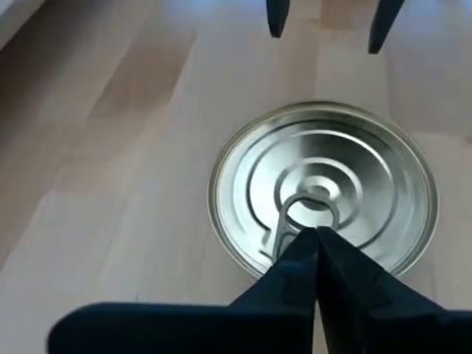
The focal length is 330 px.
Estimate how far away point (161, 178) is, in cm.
17.9
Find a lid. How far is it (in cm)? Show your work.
Position in the image: (320, 162)
Edges: (209, 188), (435, 187)
Size in the image = √((435 − 209)² + (188 − 187)²) = 226 px
Physical size ≈ 8.4 cm
Distance = focal length × physical size ÷ size in the image = 330 × 8.4 ÷ 226 = 12.3 cm
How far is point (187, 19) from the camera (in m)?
0.257
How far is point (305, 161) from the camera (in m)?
0.128
